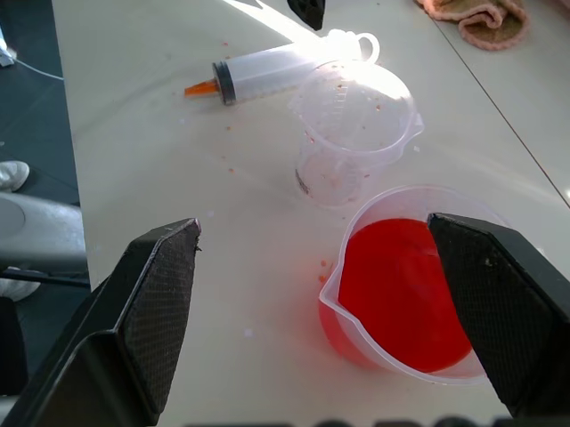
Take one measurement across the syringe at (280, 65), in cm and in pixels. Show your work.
True size ≈ 4.0 cm
Opposite edges: (275, 48), (287, 88)
Apparent size = √((287 - 275)² + (88 - 48)²) = 42 px
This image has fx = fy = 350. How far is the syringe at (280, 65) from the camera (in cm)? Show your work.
Distance = focal length × true size / apparent size = 350 × 4.0 / 42 = 33.3 cm
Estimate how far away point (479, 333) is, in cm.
7.7
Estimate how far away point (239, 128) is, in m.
0.323
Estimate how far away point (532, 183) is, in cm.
32.1
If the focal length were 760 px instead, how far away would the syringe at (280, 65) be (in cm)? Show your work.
Distance = focal length × true size / apparent size = 760 × 4.0 / 42 = 72.4 cm
